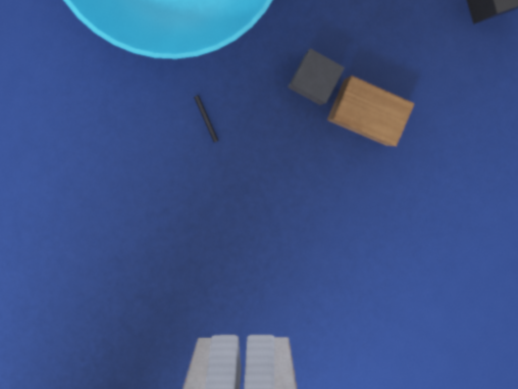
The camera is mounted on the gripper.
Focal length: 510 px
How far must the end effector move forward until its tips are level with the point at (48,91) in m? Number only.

0.277

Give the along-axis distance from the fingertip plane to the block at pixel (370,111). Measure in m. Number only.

0.260

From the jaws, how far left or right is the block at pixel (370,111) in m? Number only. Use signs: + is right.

+0.077

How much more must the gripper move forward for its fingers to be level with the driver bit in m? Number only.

0.271

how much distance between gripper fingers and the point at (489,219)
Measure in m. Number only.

0.349

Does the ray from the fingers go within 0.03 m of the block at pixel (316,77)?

nope

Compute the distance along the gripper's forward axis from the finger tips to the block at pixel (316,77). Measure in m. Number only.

0.270

